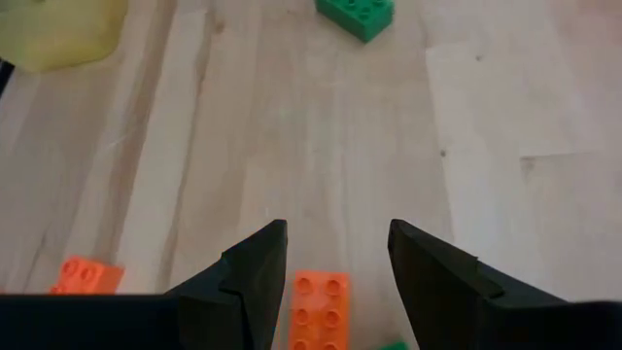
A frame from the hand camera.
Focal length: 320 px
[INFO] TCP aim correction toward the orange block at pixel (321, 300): left by 0.2 inches, down by 2.7 inches
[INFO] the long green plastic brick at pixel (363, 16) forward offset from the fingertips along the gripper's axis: 7.0 inches
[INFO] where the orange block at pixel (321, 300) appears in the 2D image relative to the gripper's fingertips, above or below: below
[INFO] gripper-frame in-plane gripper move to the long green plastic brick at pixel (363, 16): right by 1.2 inches, up by 3.4 inches
